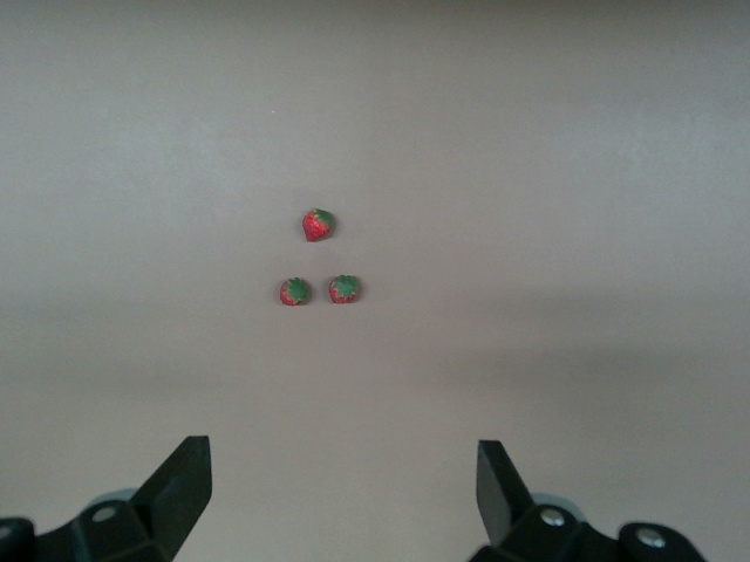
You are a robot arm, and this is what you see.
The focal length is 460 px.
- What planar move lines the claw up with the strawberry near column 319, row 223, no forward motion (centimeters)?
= left: 5.1, then up: 8.6
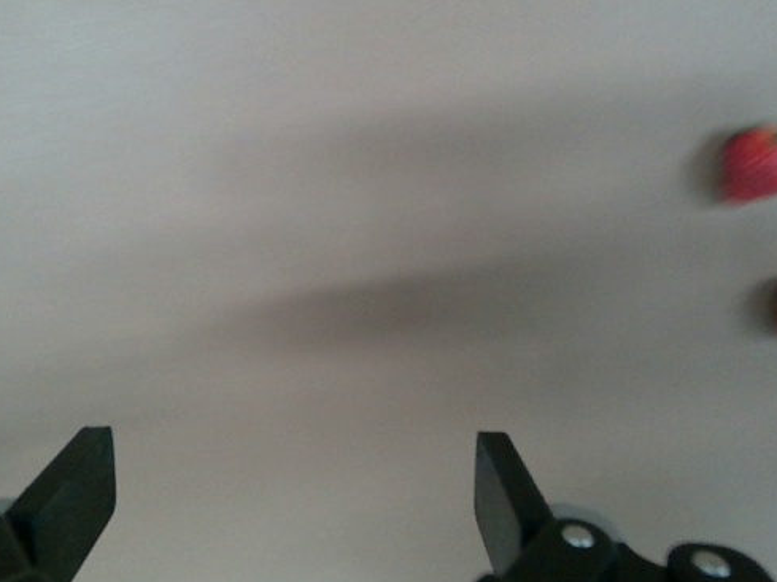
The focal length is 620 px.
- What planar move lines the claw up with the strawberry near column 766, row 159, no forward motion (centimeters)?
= right: 19.6, then up: 7.3
